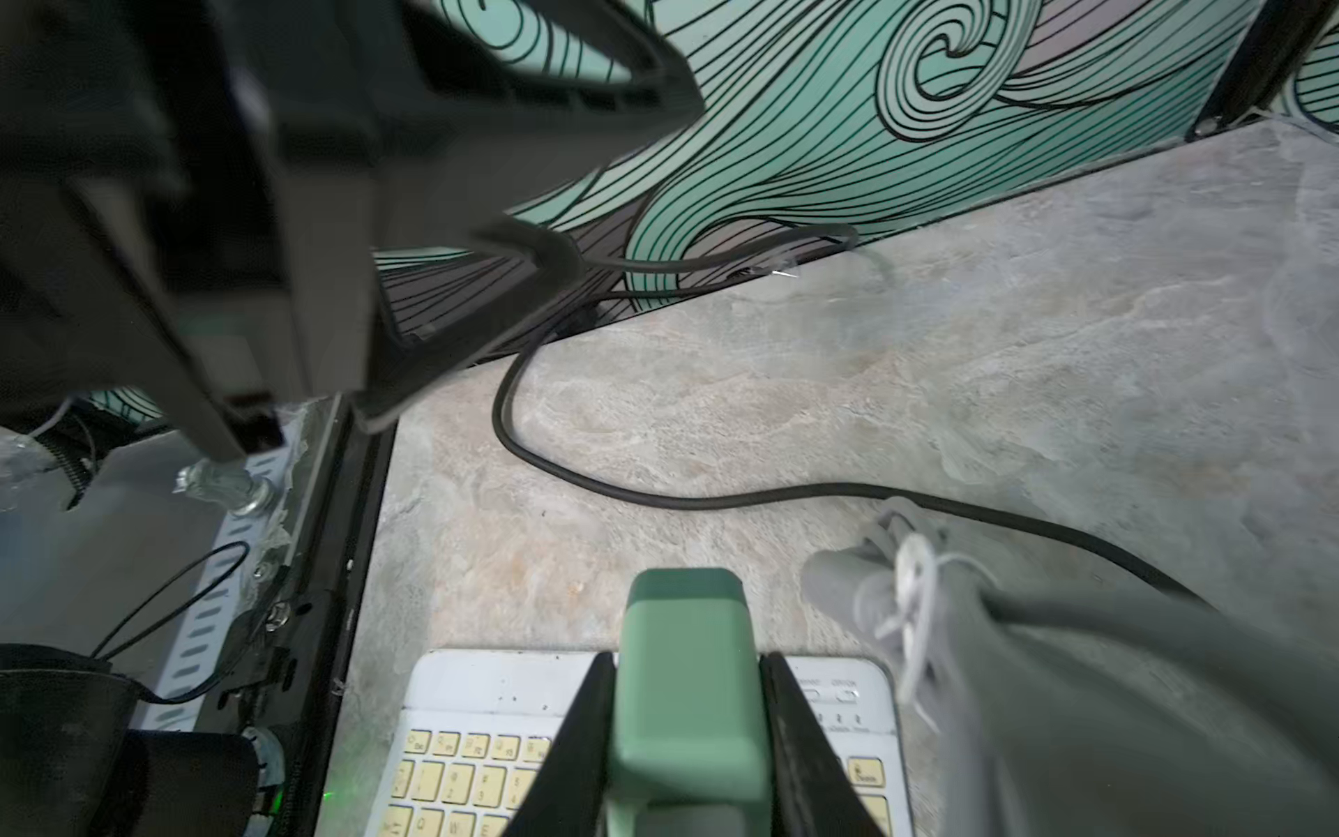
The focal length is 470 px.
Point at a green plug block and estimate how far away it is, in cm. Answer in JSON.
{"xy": [690, 751], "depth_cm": 7.0}
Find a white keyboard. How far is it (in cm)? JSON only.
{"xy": [485, 702], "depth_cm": 24.4}
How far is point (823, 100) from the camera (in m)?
0.348
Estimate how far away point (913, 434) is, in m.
0.281
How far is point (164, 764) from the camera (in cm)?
20.2
